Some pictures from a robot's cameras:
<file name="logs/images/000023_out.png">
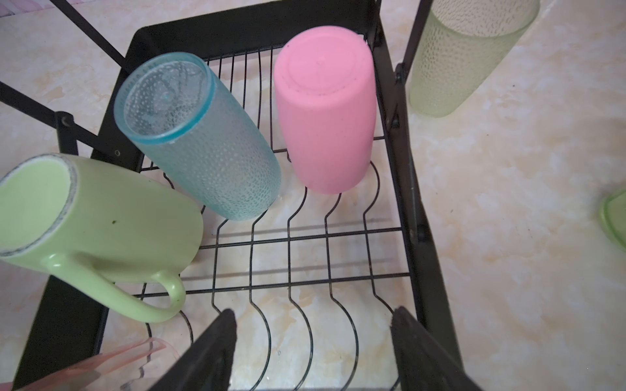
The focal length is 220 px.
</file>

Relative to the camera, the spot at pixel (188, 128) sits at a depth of eleven centimetres.
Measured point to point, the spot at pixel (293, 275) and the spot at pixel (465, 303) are fifteen centimetres apart.
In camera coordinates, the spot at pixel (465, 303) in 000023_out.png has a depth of nineteen centimetres.
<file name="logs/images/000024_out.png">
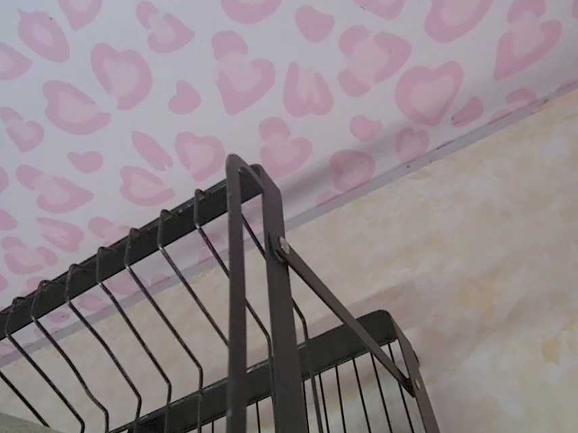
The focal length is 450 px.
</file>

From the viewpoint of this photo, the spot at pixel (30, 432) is twenty-three centimetres away.
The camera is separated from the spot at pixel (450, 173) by fifty centimetres.
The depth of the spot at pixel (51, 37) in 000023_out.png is forty-one centimetres.
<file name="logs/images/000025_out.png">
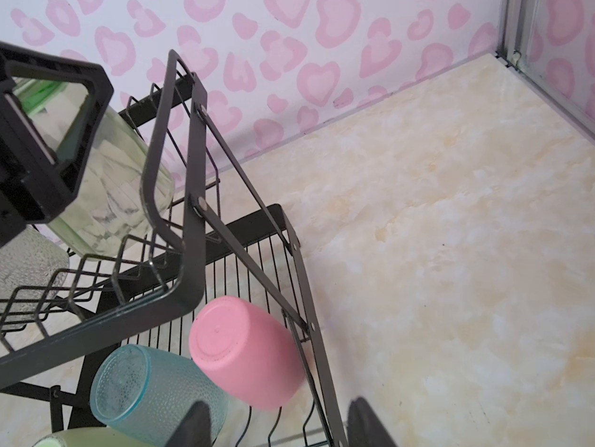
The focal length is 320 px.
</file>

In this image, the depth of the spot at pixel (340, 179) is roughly forty-eight centimetres.
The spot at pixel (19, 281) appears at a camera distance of twenty-two centimetres.
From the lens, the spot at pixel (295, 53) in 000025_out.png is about fifty-two centimetres away.
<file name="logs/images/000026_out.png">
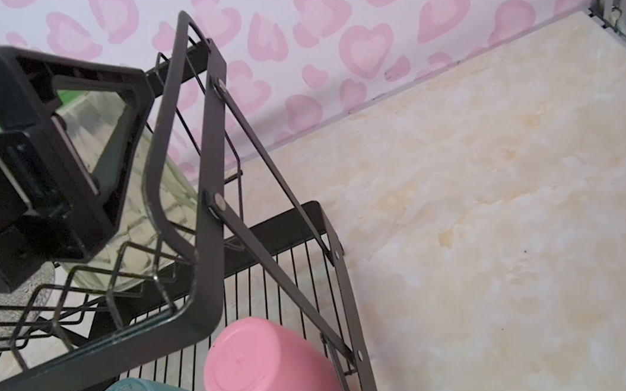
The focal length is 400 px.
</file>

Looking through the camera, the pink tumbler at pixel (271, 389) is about twenty-three centimetres away.
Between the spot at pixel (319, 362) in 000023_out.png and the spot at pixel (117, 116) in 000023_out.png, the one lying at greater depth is the spot at pixel (319, 362) in 000023_out.png.
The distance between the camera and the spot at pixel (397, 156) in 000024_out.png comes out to fifty-six centimetres.
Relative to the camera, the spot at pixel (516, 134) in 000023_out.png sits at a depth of twenty-three centimetres.
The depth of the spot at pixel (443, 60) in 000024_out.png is forty-eight centimetres.
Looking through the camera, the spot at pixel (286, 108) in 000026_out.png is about sixty-one centimetres away.
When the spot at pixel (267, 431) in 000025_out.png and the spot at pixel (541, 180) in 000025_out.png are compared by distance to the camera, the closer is the spot at pixel (267, 431) in 000025_out.png.
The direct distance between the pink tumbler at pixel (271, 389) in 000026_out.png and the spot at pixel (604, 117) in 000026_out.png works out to forty centimetres.
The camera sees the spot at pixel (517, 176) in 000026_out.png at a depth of forty-one centimetres.
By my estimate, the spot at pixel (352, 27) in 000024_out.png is forty-six centimetres from the camera.
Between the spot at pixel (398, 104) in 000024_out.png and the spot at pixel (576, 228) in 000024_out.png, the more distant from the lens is the spot at pixel (398, 104) in 000024_out.png.
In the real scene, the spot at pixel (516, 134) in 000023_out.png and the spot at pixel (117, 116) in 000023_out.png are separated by thirty-five centimetres, point to point.
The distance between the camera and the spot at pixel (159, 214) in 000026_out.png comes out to thirteen centimetres.
